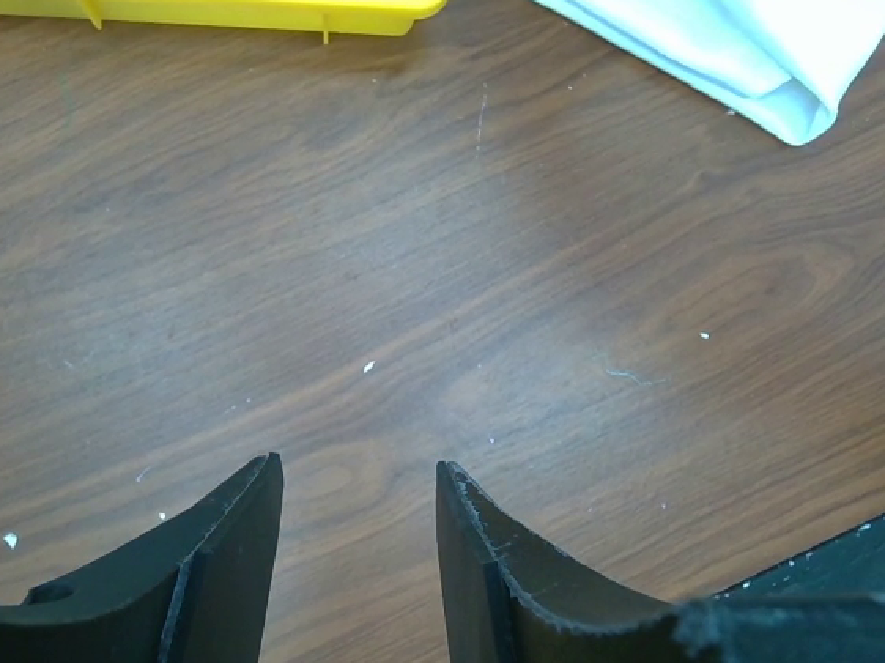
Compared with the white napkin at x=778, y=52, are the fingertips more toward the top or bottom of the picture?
bottom
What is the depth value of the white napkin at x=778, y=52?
361 millimeters
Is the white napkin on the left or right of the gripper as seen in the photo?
right
